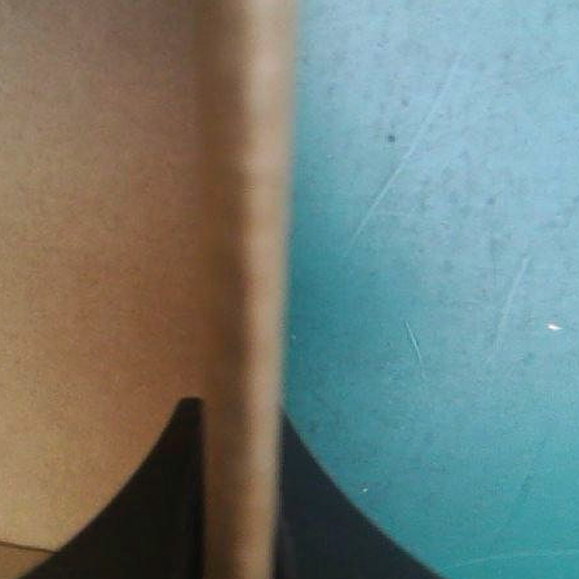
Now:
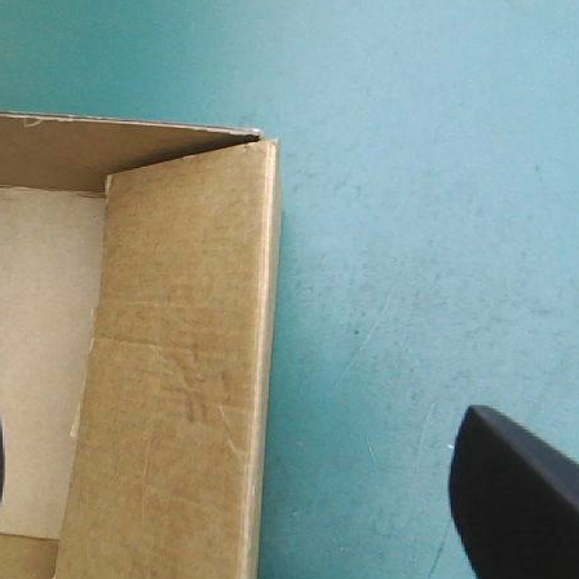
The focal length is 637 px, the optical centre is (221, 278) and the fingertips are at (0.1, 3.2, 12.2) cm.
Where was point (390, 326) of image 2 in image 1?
[456, 121]
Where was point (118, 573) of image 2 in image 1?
out of view
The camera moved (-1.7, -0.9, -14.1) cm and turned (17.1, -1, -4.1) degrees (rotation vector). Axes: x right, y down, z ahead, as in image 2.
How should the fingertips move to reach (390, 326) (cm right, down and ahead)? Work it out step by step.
Same point in image 1: (456, 121)
Lens distortion: small
With the camera's turn undone = (456, 121) rotated by (-17.1, 1, 4.1) degrees = (467, 331)
Shift in x = 467 - 390 = 77 px
Pixels from centre = 467 - 221 = 246 px
Depth = (focal length * move right - pixels from centre * move ahead) / shift = (637 * (-1.7) - 246 * (-14.1)) / 77 = (-1082.9 - (-3468.6)) / 77 = 2385.7 / 77 = 31.0 cm
Right of the camera = (x - centre x) * depth / focal length = (390 - 221) * 31.0 / 637 = 8.2 cm
Down from the camera = (y - centre y) * depth / focal length = (326 - 278) * 31.0 / 637 = 2.3 cm
From the fingertips = (right, down, depth) - fingertips = (8.2, 2.3, 31.0) - (0.1, 3.2, 12.2) = (8.1, -0.9, 18.8) cm
Between the fingers? no
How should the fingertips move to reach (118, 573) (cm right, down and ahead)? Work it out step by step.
Same point in image 1: out of view, so can't triangulate
Estimated depth ≈ 23.5 cm
Right of the camera = (x - centre x) * depth / focal length = (118 - 221) * 23.5 / 637 = -3.8 cm
Down from the camera = (y - centre y) * depth / focal length = (573 - 278) * 23.5 / 637 = 10.9 cm
From the fingertips = (right, down, depth) - fingertips = (-3.8, 10.9, 23.5) - (0.1, 3.2, 12.2) = (-3.9, 7.7, 11.3) cm
Between the fingers? no
